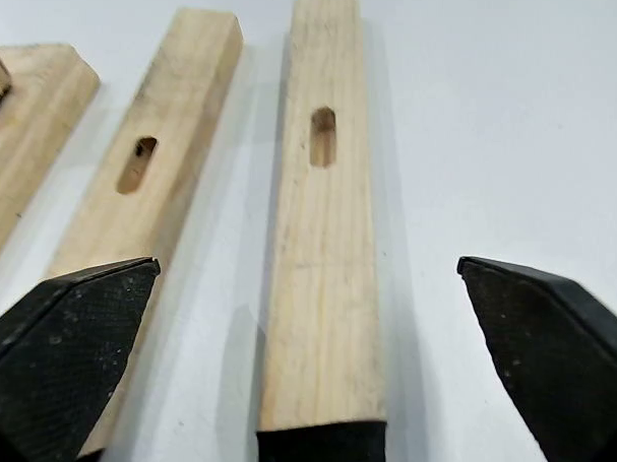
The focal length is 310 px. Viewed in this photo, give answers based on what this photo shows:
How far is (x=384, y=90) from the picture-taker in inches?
6.75

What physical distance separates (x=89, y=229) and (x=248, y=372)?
3.24 inches

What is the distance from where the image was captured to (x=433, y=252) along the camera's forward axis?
128mm

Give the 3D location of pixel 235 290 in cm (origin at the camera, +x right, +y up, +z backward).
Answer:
(-3.0, -2.5, -12.8)

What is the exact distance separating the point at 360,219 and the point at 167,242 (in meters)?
0.080

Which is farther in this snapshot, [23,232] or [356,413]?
[23,232]

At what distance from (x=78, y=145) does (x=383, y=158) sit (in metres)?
0.164

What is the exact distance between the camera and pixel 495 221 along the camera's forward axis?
0.435 feet

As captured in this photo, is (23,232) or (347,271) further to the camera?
(23,232)

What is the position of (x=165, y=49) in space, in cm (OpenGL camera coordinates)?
(-7.4, 9.4, -16.7)

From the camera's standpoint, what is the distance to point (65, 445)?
5.9 cm

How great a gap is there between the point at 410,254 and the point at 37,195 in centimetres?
18.7

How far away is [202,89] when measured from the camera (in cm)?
15.3

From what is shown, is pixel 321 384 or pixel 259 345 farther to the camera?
pixel 259 345

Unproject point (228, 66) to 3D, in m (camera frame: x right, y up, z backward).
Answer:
(-0.044, 0.090, -0.175)

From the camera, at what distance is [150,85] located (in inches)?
6.13

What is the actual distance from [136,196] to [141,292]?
0.055 meters

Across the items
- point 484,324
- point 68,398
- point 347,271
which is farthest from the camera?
point 347,271

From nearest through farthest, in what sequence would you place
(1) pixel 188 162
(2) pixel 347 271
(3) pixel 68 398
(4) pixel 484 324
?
(3) pixel 68 398 → (4) pixel 484 324 → (2) pixel 347 271 → (1) pixel 188 162

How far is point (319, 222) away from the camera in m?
0.114

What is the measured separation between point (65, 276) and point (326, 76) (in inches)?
5.21

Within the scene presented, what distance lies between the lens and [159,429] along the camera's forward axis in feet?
0.347

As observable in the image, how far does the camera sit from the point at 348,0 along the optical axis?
0.175 meters
